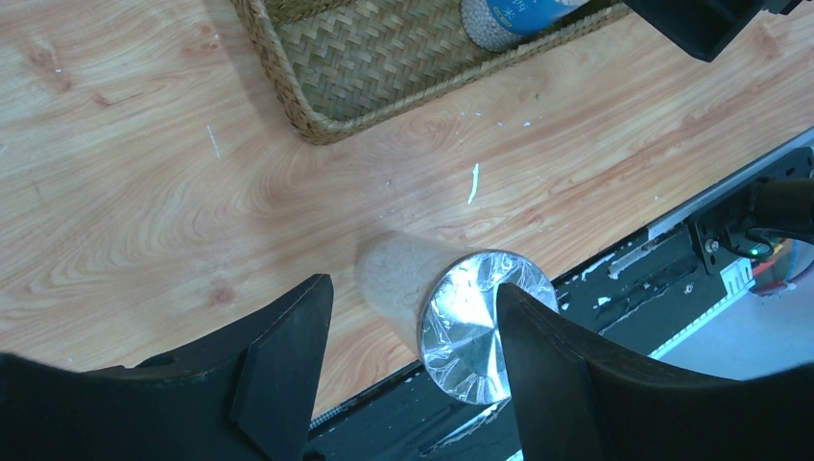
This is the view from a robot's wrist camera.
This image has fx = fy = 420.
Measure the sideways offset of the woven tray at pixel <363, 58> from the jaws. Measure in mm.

Estimate: 41 mm to the left.

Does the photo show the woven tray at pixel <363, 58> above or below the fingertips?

The woven tray at pixel <363, 58> appears above the fingertips in the photo.

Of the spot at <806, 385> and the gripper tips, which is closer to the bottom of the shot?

The spot at <806, 385> is nearer the bottom of the shot than the gripper tips.

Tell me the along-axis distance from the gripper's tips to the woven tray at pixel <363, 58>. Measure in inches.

The woven tray at pixel <363, 58> is 8 in ahead.

